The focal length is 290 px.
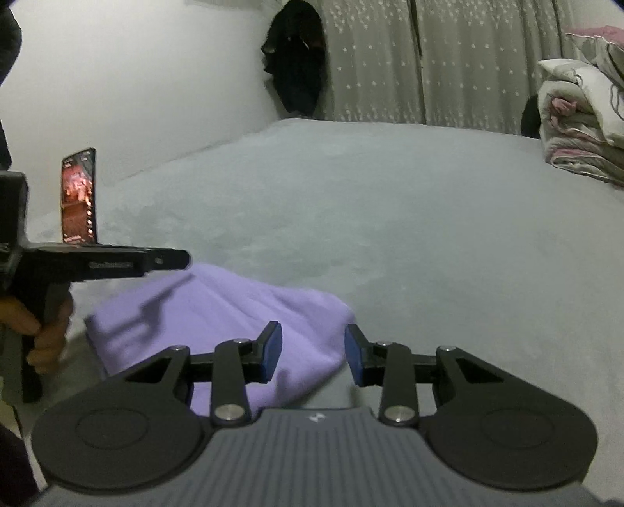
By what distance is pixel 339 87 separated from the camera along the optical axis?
88.66 inches

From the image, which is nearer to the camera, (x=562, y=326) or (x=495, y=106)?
(x=562, y=326)

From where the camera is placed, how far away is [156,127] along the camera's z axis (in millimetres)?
1579

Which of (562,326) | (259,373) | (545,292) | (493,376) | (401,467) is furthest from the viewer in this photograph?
(545,292)

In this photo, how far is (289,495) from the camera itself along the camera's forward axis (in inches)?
1.44

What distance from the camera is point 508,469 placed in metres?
0.034

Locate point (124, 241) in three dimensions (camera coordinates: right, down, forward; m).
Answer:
(-0.395, -0.035, 0.505)

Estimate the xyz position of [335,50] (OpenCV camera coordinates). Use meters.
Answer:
(0.169, -1.823, 2.063)

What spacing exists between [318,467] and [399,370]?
0.139 ft

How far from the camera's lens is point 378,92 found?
2113 mm

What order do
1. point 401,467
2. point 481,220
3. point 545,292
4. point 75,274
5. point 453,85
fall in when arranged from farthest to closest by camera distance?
1. point 453,85
2. point 481,220
3. point 545,292
4. point 75,274
5. point 401,467

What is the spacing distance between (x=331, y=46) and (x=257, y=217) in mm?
2388

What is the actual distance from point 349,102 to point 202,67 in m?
1.282

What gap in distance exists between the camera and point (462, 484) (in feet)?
0.114

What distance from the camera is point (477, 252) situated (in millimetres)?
339

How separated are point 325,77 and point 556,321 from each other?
2.604m

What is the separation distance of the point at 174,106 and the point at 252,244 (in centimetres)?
180.9

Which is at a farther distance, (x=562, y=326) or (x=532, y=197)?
(x=532, y=197)

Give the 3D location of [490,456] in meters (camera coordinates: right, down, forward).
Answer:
(0.034, 0.039, 0.039)

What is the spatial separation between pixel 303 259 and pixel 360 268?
76mm

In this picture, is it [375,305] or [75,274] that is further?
[375,305]

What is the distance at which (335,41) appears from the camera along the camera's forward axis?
201.6 centimetres

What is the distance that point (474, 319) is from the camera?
24.6cm
